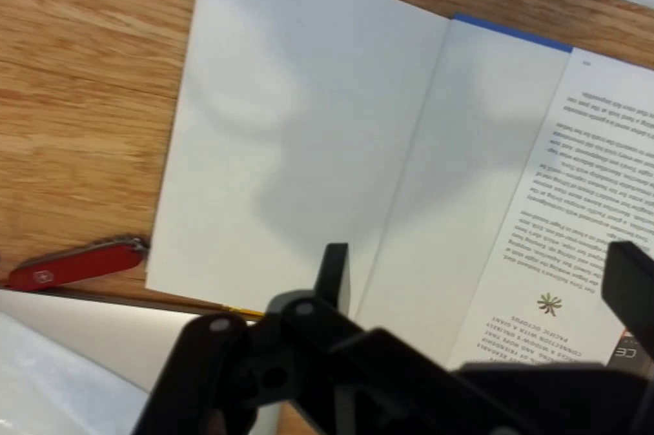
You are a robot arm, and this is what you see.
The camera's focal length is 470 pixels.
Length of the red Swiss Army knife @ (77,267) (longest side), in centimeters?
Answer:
10.7cm, roughly.
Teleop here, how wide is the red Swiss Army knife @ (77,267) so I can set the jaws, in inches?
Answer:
The red Swiss Army knife @ (77,267): about 0.9in.
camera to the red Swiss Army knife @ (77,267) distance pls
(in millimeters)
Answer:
Approximately 332mm.
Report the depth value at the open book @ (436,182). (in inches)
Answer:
It's roughly 13.3in from the lens.
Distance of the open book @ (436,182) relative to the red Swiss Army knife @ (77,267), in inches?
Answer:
The distance is about 10.2in.
